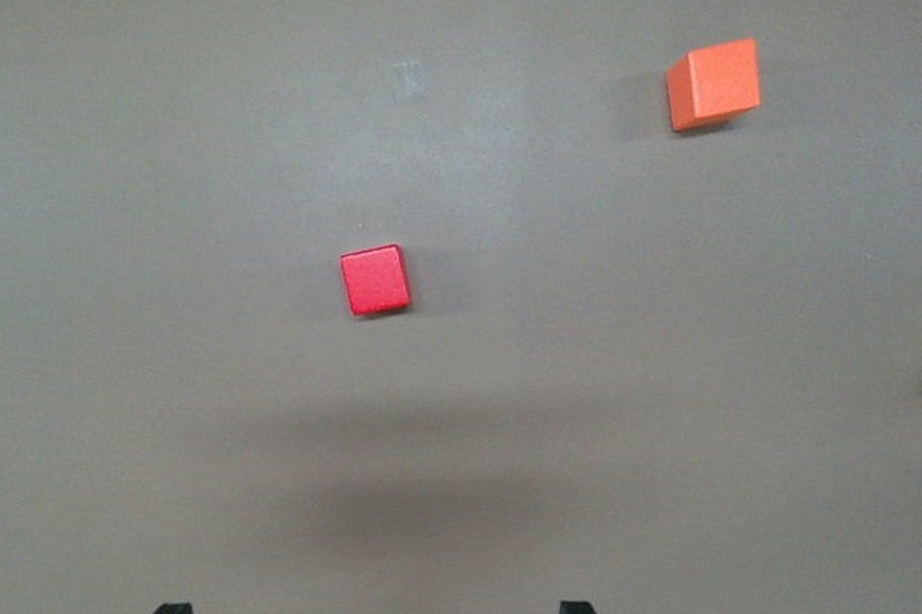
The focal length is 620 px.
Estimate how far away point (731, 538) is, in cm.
58.3
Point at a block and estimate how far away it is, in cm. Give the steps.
Pixel: (715, 82)
Endpoints: (705, 46), (721, 121)
Span in pixels = √((721 − 705)² + (121 − 46)²) = 77 px
True span ≈ 5.6 cm
Distance = focal length × true span ÷ span in pixels = 620 × 5.6 ÷ 77 = 45.1 cm
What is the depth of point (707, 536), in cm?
58.3
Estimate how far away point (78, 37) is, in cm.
51.4
